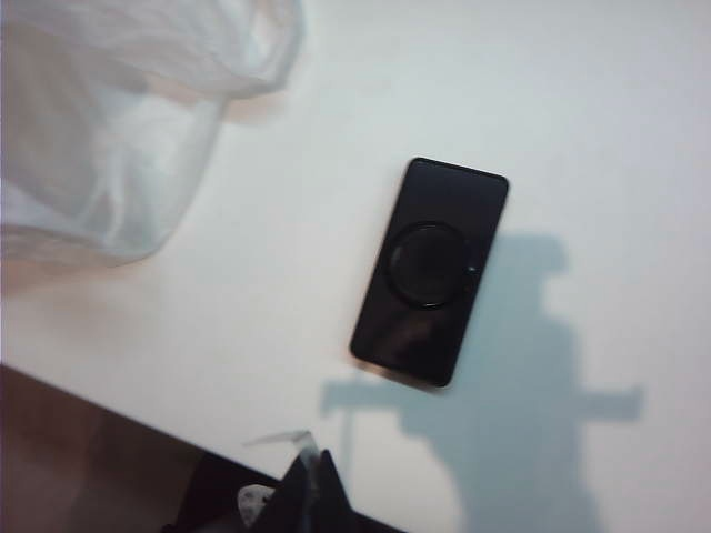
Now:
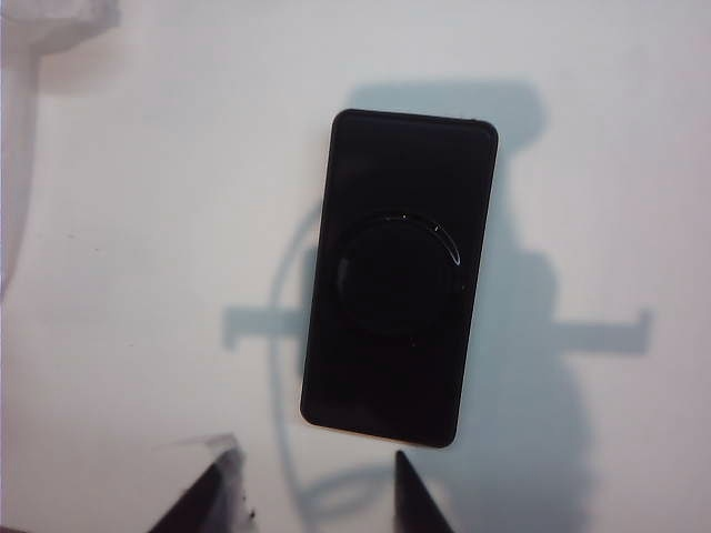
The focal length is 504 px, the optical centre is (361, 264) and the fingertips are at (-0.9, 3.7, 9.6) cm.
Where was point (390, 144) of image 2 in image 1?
[441, 181]
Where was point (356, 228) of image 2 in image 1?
[410, 228]
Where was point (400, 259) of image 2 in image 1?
[435, 252]
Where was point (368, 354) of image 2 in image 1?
[402, 312]
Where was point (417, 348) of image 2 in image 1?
[434, 311]
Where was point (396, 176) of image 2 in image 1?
[441, 200]
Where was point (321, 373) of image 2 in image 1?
[368, 321]
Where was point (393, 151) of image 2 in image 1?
[442, 185]
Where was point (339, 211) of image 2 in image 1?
[401, 217]
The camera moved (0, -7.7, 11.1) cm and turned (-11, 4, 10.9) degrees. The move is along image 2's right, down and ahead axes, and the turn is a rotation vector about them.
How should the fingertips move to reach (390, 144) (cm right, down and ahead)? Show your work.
Match in image 1: (441, 181)
Lens distortion: small
Corrected for the turn = (441, 181) rotated by (11, -4, -10.9) degrees = (381, 67)
Parallax in y = 67 - 144 = -77 px
Pixels from centre = 67 - 264 = -197 px
Depth = (focal length * move down - pixels from centre * move ahead) / parallax = (504 * (-7.7) - (-197) * 11.1) / (-77) = (-3880.8 - (-2186.7)) / (-77) = -1694.1 / (-77) = 22.0 cm
Right of the camera = (x - centre x) * depth / focal length = (390 - 361) * 22.0 / 504 = 1.3 cm
Down from the camera = (y - centre y) * depth / focal length = (144 - 264) * 22.0 / 504 = -5.2 cm
From the fingertips = (right, down, depth) - fingertips = (1.3, -5.2, 22.0) - (-0.9, 3.7, 9.6) = (2.2, -8.9, 12.4) cm
Would the fingertips close on that exact spot? no
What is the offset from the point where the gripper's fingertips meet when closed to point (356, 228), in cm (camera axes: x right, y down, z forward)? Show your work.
Match in image 1: (410, 228)
Lens distortion: small
Corrected for the turn = (410, 228) rotated by (11, -4, -10.9) degrees = (359, 123)
Parallax in y = 123 - 228 = -105 px
Pixels from centre = 123 - 264 = -141 px
Depth = (focal length * move down - pixels from centre * move ahead) / parallax = (504 * (-7.7) - (-141) * 11.1) / (-105) = (-3880.8 - (-1565.1)) / (-105) = -2315.7 / (-105) = 22.1 cm
Right of the camera = (x - centre x) * depth / focal length = (356 - 361) * 22.1 / 504 = -0.2 cm
Down from the camera = (y - centre y) * depth / focal length = (228 - 264) * 22.1 / 504 = -1.6 cm
From the fingertips = (right, down, depth) - fingertips = (-0.2, -1.6, 22.1) - (-0.9, 3.7, 9.6) = (0.7, -5.3, 12.5) cm
Would the fingertips close on that exact spot? no
